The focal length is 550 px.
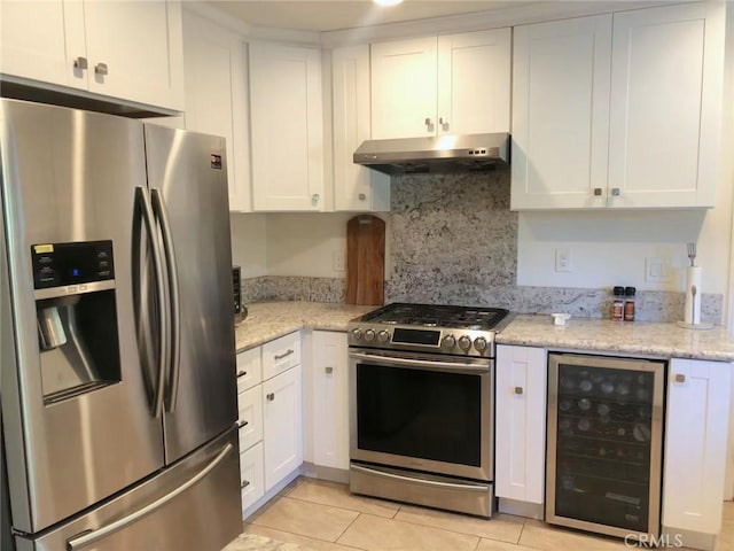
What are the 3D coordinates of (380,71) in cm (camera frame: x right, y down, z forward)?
(7, -110, 299)

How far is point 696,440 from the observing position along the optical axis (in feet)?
7.60

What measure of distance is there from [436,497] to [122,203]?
2.02 meters

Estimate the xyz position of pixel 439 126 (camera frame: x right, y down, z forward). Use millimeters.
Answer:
(381, -777, 2895)

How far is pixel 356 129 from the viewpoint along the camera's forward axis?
3078 mm

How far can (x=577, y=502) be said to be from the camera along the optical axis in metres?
2.55

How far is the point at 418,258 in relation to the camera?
331 centimetres

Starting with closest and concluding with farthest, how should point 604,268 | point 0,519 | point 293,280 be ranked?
point 0,519 → point 604,268 → point 293,280

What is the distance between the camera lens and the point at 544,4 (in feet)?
8.59

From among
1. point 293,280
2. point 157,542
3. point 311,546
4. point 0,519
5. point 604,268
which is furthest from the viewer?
point 293,280

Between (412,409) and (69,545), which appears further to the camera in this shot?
(412,409)

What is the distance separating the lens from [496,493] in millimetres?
2656

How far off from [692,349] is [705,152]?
2.89 ft

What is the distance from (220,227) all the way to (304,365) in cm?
118

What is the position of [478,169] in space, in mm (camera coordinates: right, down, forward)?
(614, -582, 3035)

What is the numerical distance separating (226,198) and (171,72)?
542 mm

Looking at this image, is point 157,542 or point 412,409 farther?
point 412,409

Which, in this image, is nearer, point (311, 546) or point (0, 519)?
point (0, 519)

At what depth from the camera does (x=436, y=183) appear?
3.23 metres

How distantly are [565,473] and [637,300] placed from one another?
3.20 feet

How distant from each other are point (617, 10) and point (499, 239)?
1229 millimetres

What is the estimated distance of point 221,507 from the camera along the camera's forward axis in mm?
2121

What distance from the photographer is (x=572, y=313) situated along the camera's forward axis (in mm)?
2992
